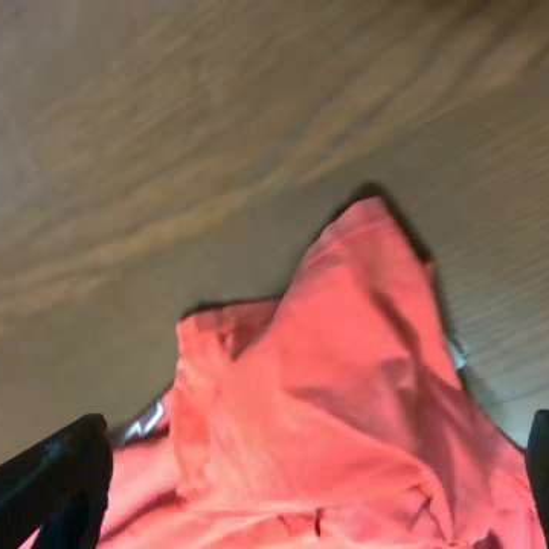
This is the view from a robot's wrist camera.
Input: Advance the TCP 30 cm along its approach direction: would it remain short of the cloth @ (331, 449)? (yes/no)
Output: No
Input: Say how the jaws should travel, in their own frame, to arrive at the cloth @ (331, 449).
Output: 0.8 cm right, 12.9 cm down and 13.4 cm forward
